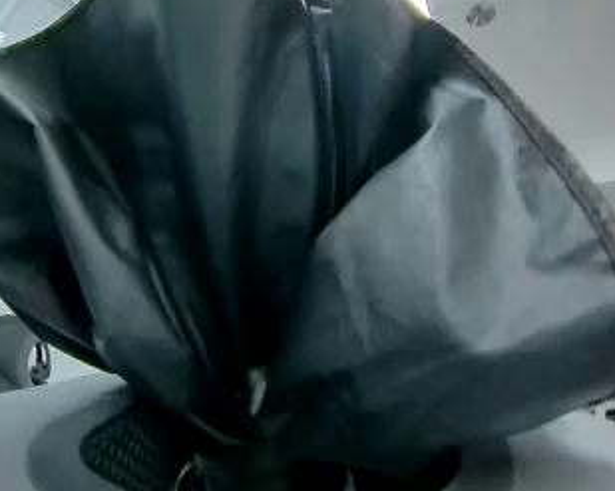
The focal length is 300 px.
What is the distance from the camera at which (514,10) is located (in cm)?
127.3

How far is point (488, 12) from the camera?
132.4cm

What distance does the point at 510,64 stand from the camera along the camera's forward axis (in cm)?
148.8

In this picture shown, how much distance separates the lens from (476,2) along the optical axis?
1.32 meters

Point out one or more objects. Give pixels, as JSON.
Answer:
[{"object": "umbrella", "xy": [271, 171]}]
